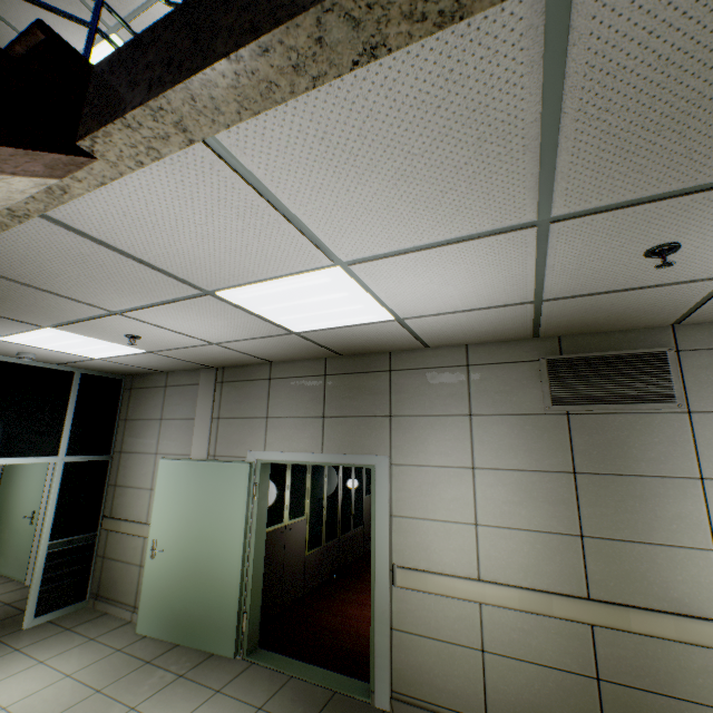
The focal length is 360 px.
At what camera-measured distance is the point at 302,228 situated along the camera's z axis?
167 centimetres

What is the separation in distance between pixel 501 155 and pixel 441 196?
263 mm

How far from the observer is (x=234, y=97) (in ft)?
3.02

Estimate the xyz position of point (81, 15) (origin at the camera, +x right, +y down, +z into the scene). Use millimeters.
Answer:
(-2986, -3713, 3877)

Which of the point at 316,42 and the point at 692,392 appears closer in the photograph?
the point at 316,42

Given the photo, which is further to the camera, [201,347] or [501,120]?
[201,347]

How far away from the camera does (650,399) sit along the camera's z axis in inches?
112

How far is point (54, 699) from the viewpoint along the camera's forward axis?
3252 mm

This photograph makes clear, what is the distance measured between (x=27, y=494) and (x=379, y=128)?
8.40 metres

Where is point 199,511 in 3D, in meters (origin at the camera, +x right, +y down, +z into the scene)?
(-1.92, 1.91, 4.38)

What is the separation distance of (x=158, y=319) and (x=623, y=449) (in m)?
3.93

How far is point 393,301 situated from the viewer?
97.9 inches

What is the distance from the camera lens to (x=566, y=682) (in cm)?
272

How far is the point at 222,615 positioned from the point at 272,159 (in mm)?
4674

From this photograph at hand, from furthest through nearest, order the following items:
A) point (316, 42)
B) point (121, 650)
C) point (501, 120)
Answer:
point (121, 650) → point (501, 120) → point (316, 42)

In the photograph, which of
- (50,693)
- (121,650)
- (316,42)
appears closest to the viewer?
(316,42)

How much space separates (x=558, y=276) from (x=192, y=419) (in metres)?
4.72

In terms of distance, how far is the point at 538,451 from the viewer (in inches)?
123

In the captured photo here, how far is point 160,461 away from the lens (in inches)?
187

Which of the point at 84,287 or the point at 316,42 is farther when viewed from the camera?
the point at 84,287

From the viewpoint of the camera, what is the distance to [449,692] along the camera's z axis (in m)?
3.03

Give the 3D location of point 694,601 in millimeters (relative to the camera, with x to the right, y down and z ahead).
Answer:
(2397, 1734, 2527)

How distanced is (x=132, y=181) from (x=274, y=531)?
4.63 m
